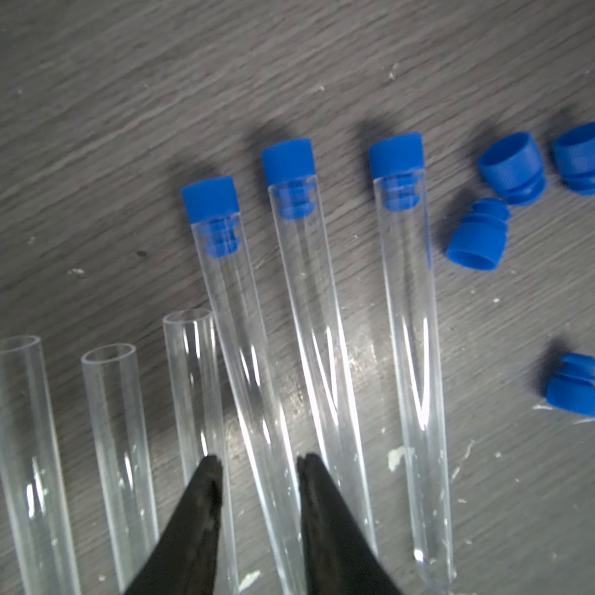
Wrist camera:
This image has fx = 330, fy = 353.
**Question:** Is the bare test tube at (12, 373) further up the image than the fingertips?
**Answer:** Yes

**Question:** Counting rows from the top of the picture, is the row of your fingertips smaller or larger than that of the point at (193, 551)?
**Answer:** Smaller

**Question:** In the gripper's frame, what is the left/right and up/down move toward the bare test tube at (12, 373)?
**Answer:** Left 2.8 inches, then up 0.9 inches

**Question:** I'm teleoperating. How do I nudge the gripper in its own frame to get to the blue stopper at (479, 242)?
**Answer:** Right 2.9 inches, then up 2.1 inches, then forward 1.5 inches

